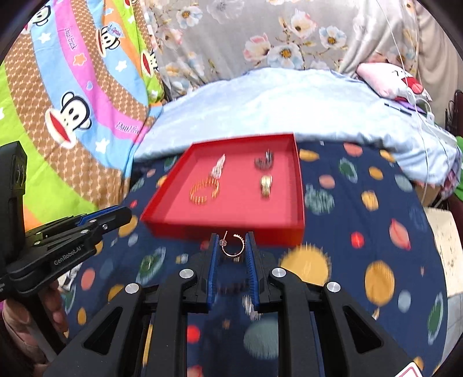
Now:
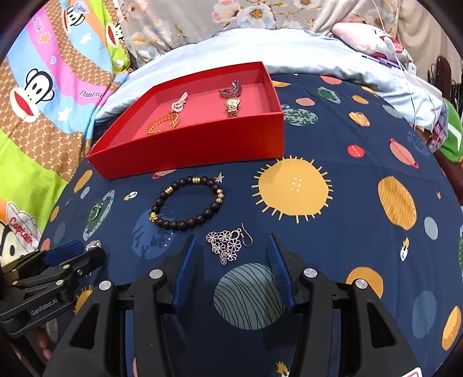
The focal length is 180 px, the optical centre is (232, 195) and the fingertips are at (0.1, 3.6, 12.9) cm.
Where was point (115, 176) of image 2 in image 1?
[164, 237]
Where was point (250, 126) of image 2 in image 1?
[279, 230]
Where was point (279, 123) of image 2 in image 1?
[300, 230]
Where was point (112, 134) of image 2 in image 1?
[159, 197]
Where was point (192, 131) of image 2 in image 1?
[234, 226]
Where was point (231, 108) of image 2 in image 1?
[264, 189]
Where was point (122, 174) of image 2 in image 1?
[172, 237]
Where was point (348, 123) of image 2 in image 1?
[359, 207]
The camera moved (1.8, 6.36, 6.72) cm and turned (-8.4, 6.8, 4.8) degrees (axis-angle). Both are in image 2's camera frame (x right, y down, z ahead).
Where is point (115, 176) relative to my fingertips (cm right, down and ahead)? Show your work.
Same point in image 1: (164, 237)
Lens distortion: too large to triangulate
Depth by eye ~ 20.5 cm
Right of the camera ~ -16.0 cm
Down from the camera ~ -2.5 cm
Offset = (right, down, depth) - fingertips = (-16.0, -2.5, 20.5) - (0.1, 3.6, 12.9) = (-16.1, -6.1, 7.6) cm
If I closed now, would that point be between the fingertips? no
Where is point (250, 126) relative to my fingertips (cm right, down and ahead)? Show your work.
Same point in image 1: (279, 230)
Lens distortion: small
Without the rotation = (279, 230) rotated by (8.4, -6.8, -4.8) degrees = (258, 200)
Shift in y = 200 - 126 = 74 px
Pixels from centre = 200 - 195 = 5 px
Depth = (focal length * move down - pixels from centre * move ahead) / shift = (180 * 6.36 - 5 * 6.72) / 74 = (1144.8 - 33.6) / 74 = 1111.2 / 74 = 15.0 cm
Right of the camera ~ 1.5 cm
Down from the camera ~ -6.0 cm
Offset = (right, down, depth) - fingertips = (1.5, -6.0, 15.0) - (0.1, 3.6, 12.9) = (1.4, -9.6, 2.1) cm
If I closed now, would that point be between the fingertips? no
